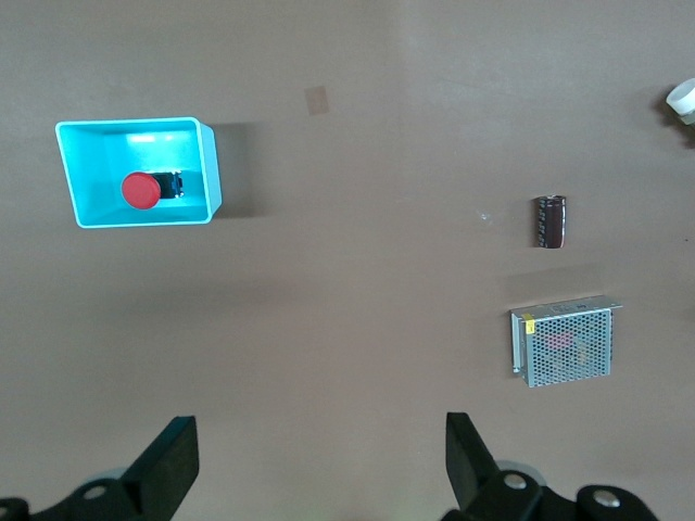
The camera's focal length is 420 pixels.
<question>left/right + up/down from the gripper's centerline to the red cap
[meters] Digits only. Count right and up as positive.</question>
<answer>-0.200, +0.115</answer>
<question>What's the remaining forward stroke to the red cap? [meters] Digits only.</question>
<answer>0.267</answer>
